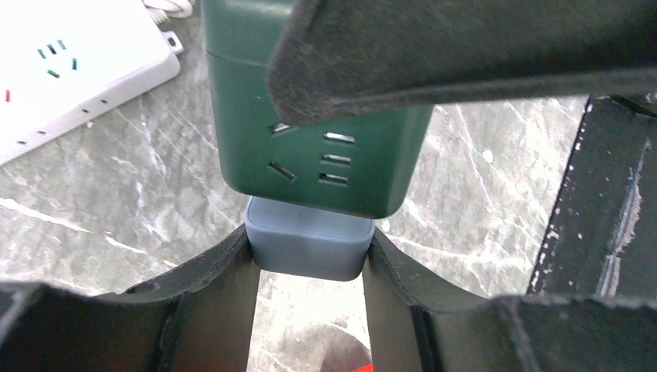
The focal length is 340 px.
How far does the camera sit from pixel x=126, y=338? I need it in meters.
0.052 m
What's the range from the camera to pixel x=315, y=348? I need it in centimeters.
24.7 cm
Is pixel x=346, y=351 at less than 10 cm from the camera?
No
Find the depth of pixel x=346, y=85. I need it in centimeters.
6.6 cm
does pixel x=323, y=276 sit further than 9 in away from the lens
No
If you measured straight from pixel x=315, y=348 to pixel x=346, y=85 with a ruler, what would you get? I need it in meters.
0.229 m
